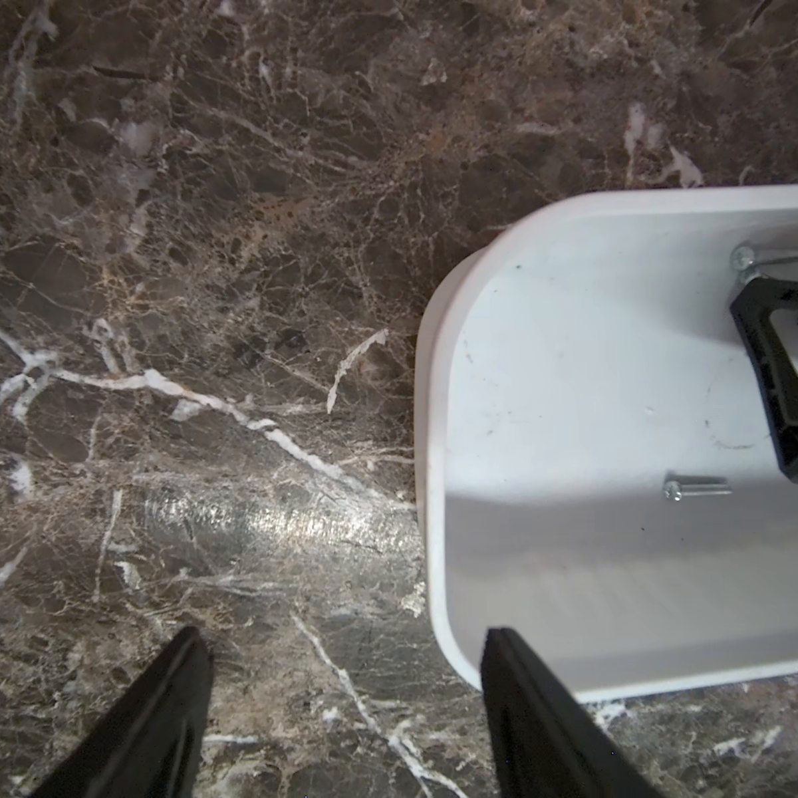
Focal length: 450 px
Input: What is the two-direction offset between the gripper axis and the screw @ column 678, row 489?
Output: 0.157 m to the right, 0.043 m down
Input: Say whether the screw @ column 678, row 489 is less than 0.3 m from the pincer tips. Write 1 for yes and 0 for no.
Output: 1
